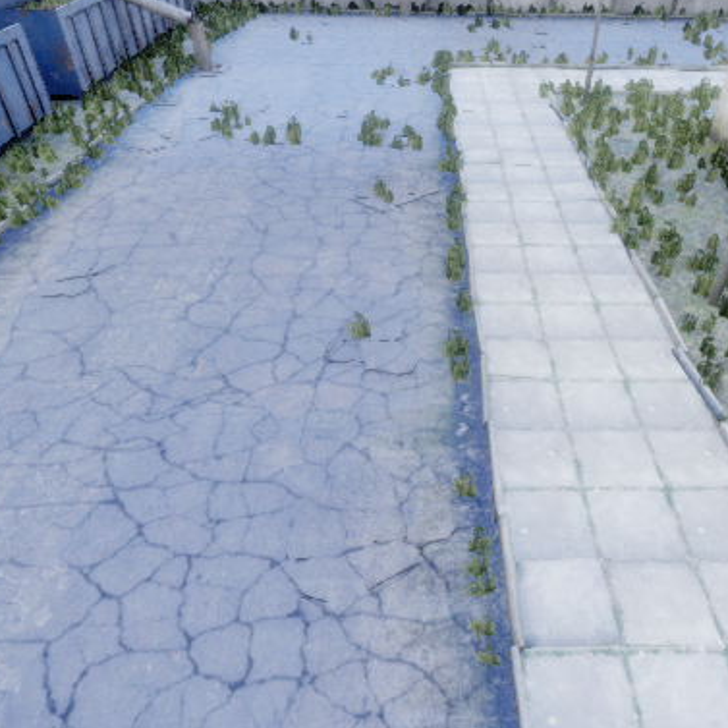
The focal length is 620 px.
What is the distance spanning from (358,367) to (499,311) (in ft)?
8.70

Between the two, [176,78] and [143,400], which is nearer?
[143,400]

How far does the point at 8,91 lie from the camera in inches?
642

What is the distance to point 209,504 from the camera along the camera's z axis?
7.31m

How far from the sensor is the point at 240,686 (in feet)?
18.5

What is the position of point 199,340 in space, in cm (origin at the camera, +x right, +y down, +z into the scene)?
(-243, -33, 985)

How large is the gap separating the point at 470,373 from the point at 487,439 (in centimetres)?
112

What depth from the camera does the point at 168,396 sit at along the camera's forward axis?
8.86 metres

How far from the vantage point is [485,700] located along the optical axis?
17.4 feet

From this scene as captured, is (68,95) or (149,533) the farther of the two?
(68,95)

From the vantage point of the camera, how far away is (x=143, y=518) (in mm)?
7235

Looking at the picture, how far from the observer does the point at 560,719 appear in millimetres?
5114

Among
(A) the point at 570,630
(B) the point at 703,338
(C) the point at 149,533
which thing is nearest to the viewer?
(A) the point at 570,630

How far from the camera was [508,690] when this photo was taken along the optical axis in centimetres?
535

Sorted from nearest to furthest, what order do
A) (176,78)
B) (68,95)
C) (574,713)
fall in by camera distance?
(574,713) → (68,95) → (176,78)

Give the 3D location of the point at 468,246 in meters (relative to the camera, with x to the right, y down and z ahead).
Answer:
(2.01, -2.18, 11.52)

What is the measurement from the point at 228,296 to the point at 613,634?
7.88m

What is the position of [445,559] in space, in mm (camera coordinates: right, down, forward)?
(895, 2099, 6476)

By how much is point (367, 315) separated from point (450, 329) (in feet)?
4.52

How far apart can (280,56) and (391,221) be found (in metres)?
13.7

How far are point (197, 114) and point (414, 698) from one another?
55.5 feet

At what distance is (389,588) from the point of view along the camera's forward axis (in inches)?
247

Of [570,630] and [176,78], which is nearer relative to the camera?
[570,630]
